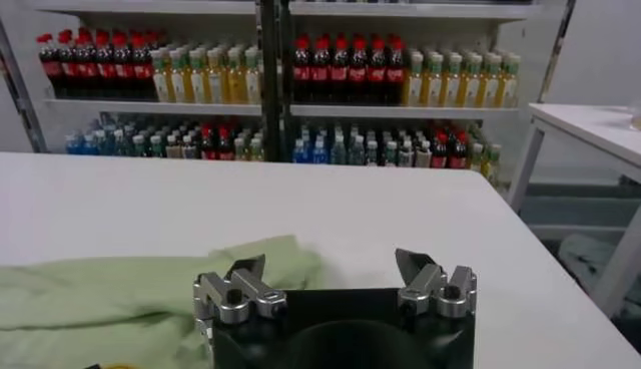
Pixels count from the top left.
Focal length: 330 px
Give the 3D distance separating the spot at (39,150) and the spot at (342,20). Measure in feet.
4.5 feet
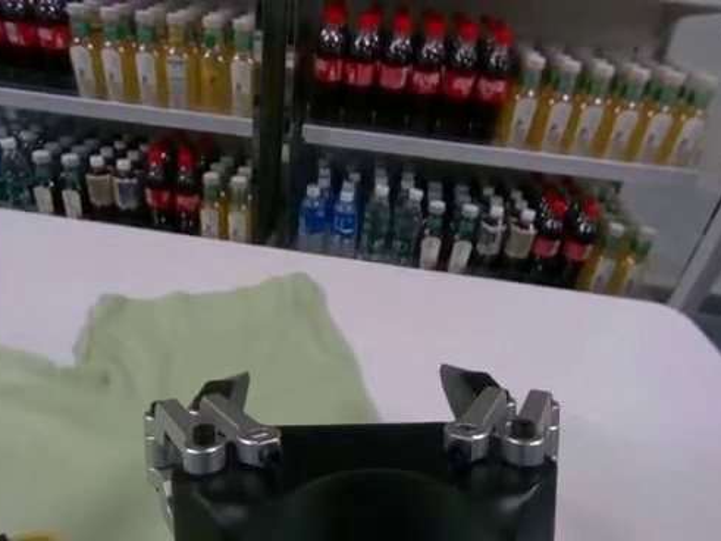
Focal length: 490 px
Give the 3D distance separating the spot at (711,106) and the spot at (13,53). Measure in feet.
5.1 feet
